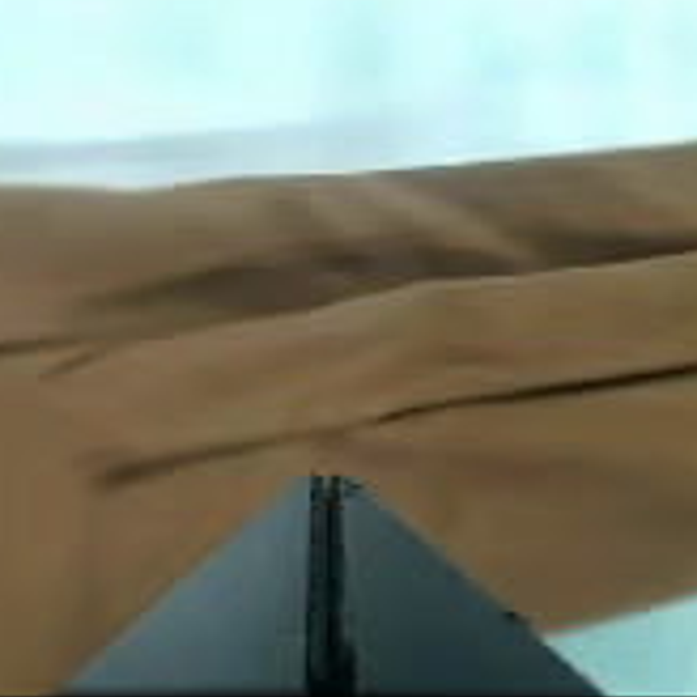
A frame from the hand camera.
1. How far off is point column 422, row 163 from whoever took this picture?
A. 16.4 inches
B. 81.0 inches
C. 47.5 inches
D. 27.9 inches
A
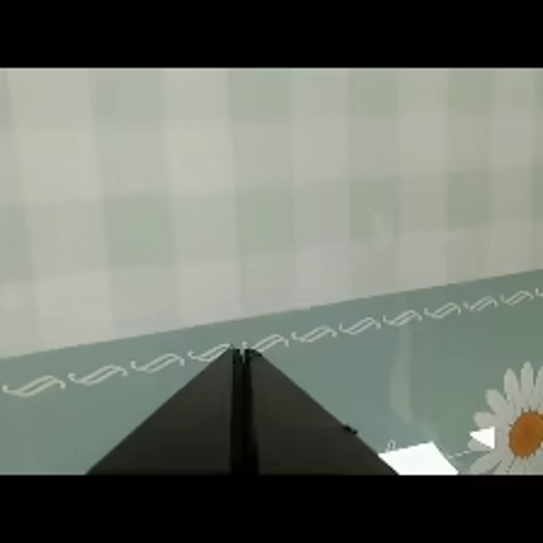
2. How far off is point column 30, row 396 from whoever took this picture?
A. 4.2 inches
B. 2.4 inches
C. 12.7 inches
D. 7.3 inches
C
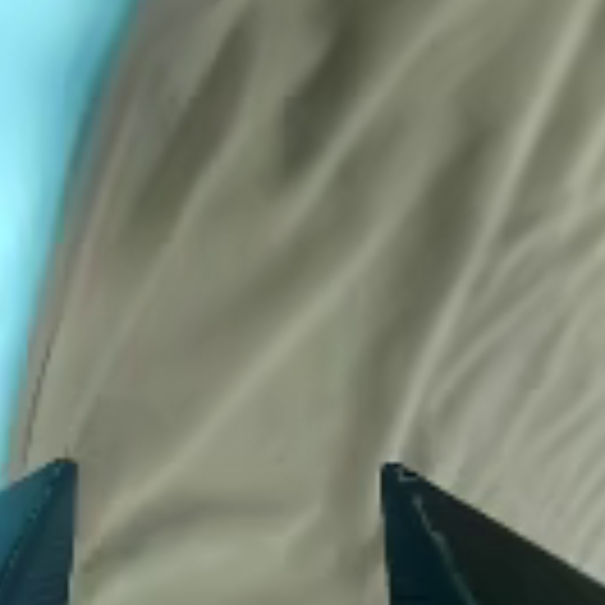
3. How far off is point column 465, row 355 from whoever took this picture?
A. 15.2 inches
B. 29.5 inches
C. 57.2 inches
A
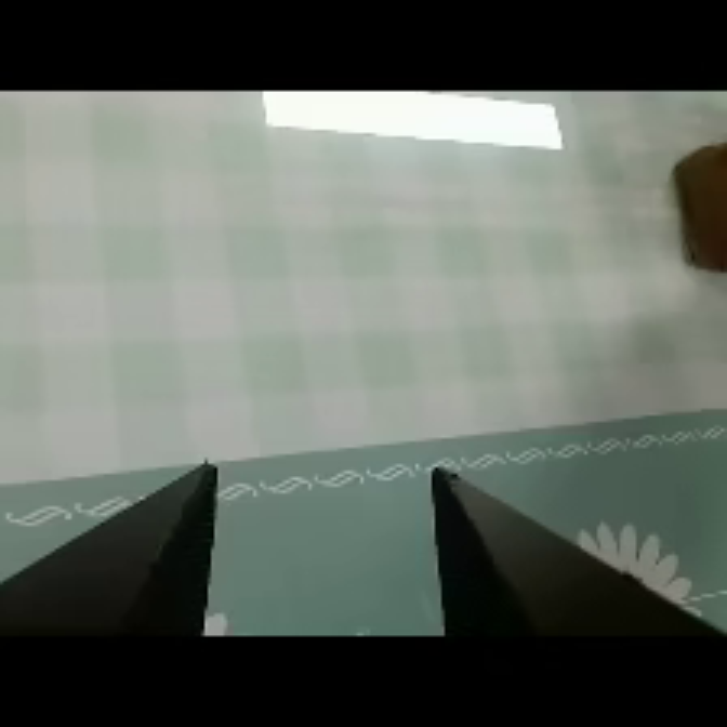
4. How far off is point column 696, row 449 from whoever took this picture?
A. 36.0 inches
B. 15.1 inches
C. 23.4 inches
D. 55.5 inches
C
